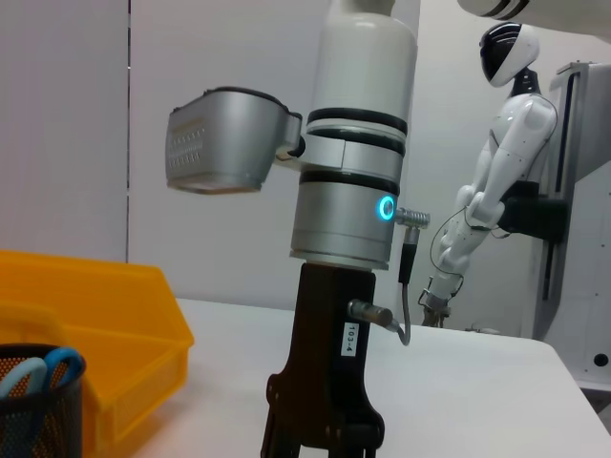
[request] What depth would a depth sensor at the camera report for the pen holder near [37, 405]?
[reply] 28.8 cm
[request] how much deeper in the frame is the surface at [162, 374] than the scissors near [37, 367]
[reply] 14.9 cm
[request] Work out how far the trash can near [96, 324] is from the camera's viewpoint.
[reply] 51.0 cm
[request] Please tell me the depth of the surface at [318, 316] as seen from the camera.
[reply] 31.3 cm
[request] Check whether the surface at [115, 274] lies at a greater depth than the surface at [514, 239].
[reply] no
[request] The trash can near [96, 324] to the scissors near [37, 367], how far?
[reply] 21.4 cm
